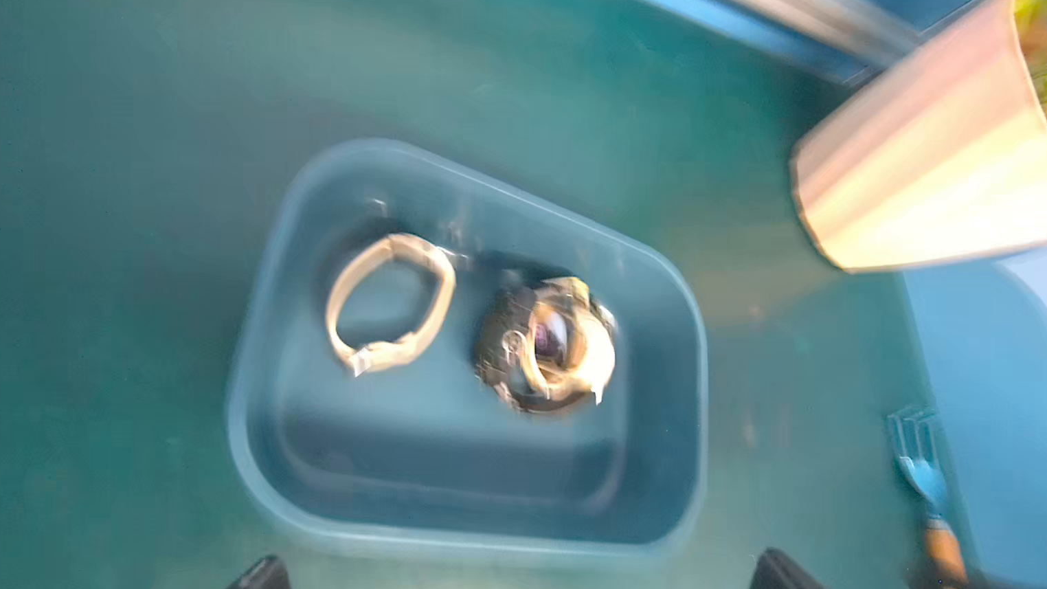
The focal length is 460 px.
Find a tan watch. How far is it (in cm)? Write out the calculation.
Pixel: (380, 356)
Edges: (337, 356), (443, 250)
Size in pixels = sqrt((443 - 337)**2 + (356 - 250)**2) = 150 px
True size ~ 7.4 cm
Depth = focal length * true size / size in pixels = 460 * 7.4 / 150 = 22.7 cm
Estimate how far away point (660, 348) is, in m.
0.30
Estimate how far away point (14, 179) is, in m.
0.20
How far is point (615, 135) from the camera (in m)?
0.38
